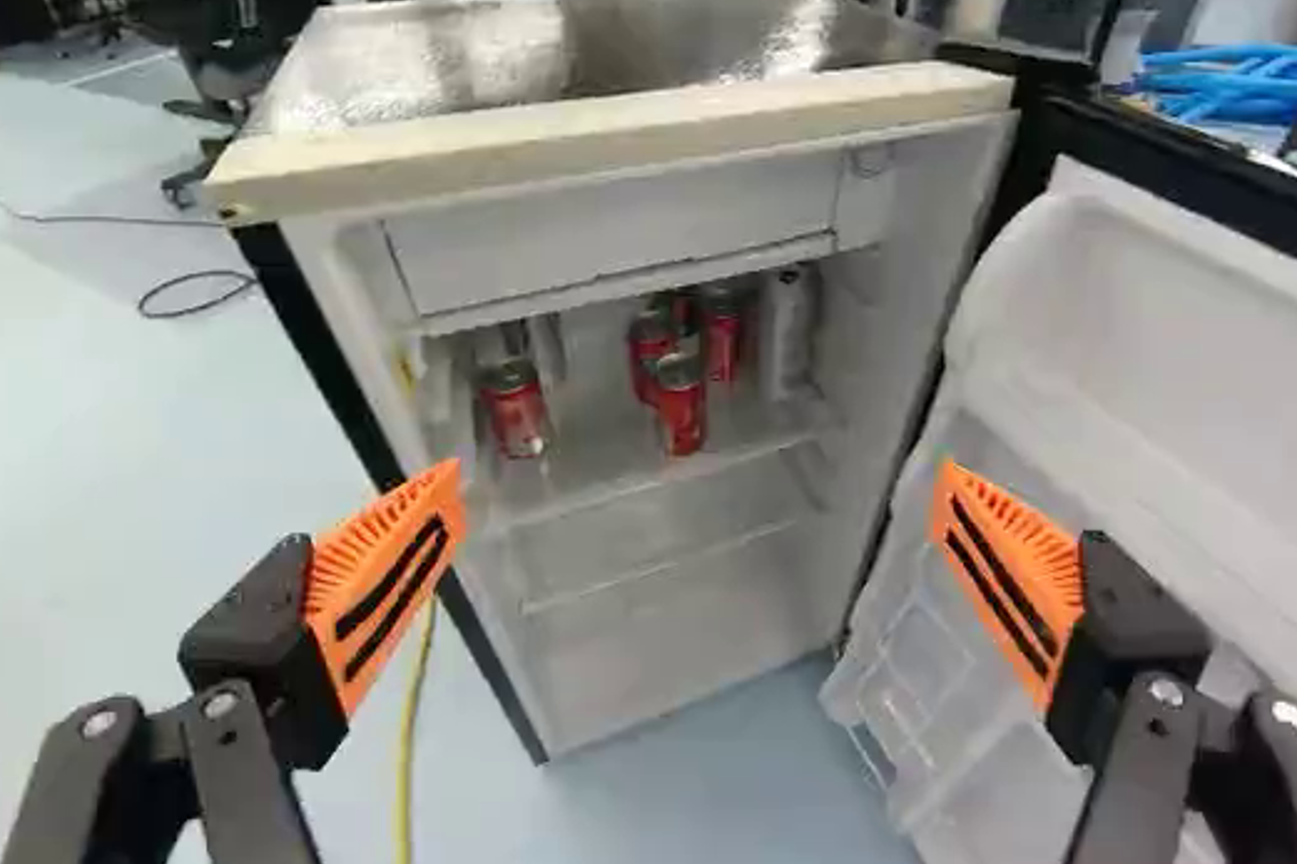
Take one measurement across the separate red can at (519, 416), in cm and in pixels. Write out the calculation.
Real span ~ 10.5 cm
Opposite edges: (502, 364), (533, 456)
Span in pixels = sqrt((533 - 502)**2 + (456 - 364)**2) = 97 px
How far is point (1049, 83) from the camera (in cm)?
35.2
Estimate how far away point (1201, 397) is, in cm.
31.1
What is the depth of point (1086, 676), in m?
0.112
